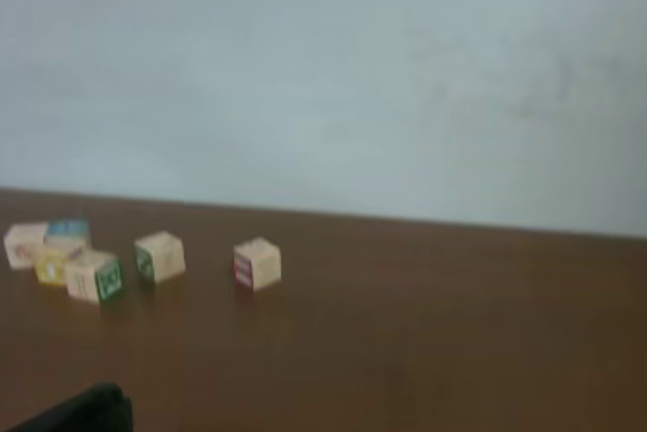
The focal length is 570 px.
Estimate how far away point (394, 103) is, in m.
0.604
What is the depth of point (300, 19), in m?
0.574
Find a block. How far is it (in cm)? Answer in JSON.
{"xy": [160, 255], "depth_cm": 49.1}
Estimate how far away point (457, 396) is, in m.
0.390
